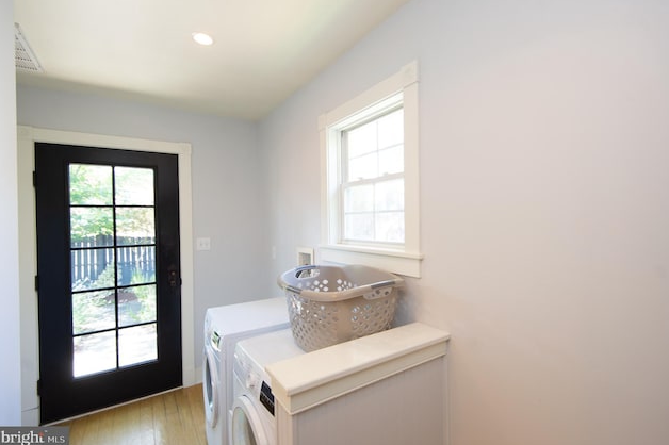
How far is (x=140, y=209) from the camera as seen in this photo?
2.45m

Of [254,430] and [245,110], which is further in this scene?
[245,110]

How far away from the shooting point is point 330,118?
1886 millimetres

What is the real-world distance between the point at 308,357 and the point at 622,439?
3.07 feet

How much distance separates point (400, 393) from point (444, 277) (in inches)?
19.3

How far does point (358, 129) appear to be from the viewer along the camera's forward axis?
188cm

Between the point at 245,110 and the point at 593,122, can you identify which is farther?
the point at 245,110

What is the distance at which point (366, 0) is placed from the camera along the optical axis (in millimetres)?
1341

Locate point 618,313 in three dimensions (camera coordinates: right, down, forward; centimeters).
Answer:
(79, 25, 80)

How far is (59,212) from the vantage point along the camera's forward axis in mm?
2175

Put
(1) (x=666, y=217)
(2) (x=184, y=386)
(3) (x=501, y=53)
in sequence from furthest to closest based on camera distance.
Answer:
(2) (x=184, y=386) → (3) (x=501, y=53) → (1) (x=666, y=217)

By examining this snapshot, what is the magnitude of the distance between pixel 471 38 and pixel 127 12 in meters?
1.59

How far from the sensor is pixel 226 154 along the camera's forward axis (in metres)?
2.85

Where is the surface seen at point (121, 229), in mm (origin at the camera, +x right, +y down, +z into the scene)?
(-1737, 57, 2381)

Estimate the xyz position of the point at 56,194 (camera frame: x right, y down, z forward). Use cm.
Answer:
(-206, -21, 217)

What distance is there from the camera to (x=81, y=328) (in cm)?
227

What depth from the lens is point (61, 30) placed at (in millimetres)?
1529

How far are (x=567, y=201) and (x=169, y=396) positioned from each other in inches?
121

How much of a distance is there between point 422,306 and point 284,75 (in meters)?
1.75

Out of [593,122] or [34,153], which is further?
[34,153]

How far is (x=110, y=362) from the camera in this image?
7.72 ft

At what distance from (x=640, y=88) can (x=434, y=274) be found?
0.86 m

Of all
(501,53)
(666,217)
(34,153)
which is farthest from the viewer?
(34,153)
